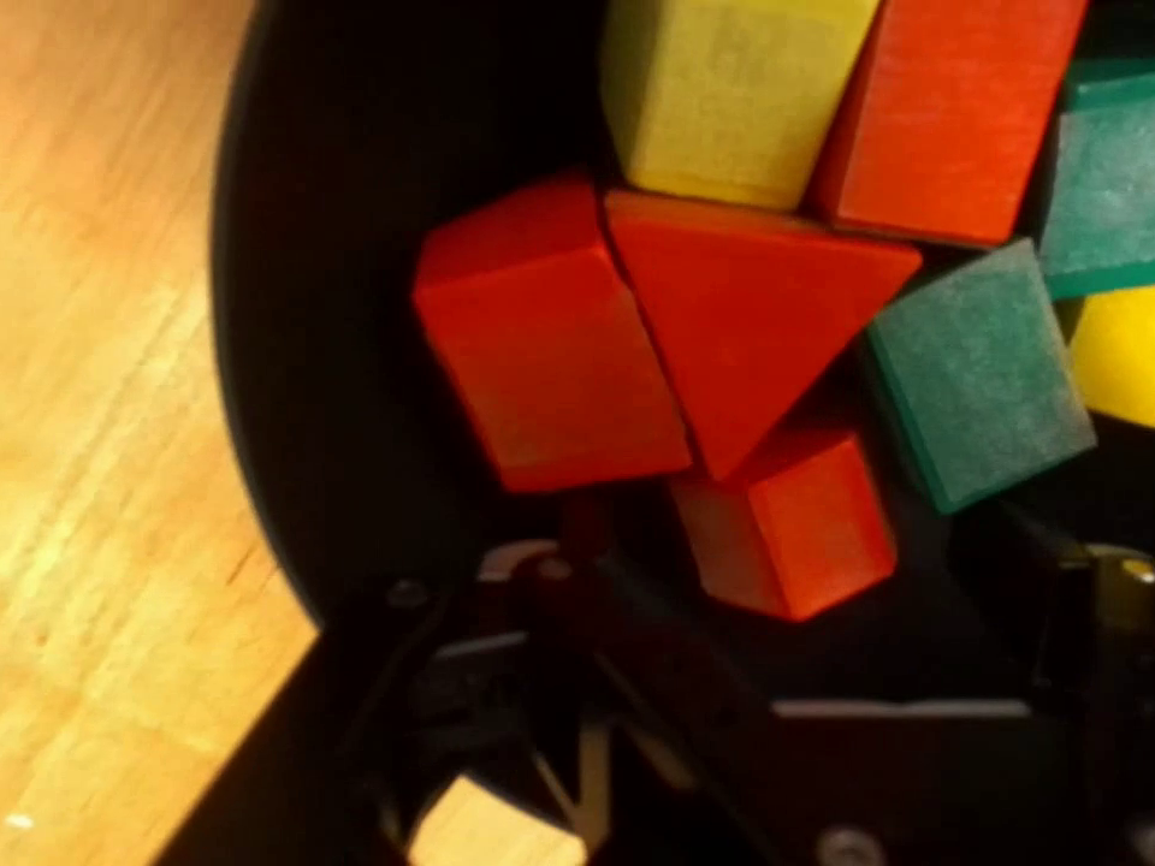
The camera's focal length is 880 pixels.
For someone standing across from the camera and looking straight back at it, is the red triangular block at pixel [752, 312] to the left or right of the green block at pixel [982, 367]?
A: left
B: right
B
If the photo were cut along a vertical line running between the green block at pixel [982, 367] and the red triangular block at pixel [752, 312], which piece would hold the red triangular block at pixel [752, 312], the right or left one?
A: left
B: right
A
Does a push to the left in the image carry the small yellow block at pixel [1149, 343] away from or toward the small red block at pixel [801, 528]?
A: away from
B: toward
B
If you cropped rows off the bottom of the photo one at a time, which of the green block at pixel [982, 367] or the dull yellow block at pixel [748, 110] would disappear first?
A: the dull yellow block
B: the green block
B
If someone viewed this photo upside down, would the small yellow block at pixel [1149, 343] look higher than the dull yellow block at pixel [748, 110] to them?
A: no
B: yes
B
